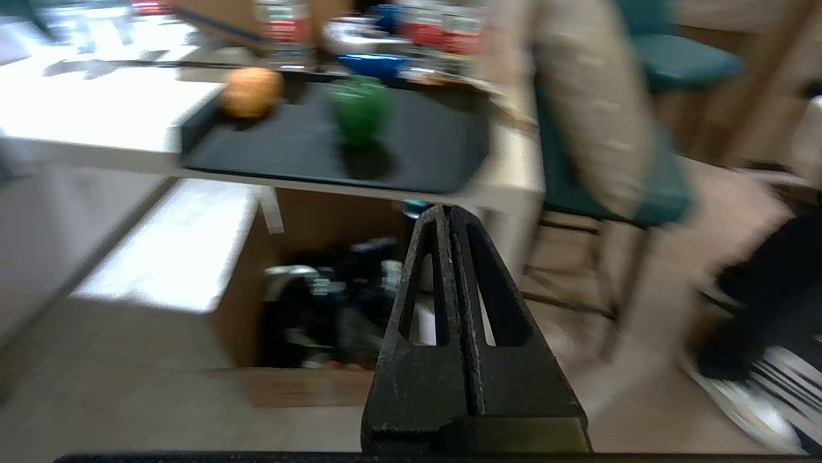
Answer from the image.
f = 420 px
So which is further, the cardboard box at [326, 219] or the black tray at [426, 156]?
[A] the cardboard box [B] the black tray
[A]
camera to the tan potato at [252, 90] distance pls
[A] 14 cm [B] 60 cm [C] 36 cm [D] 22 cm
[B]
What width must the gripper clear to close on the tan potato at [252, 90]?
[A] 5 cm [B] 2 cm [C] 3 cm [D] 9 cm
[D]
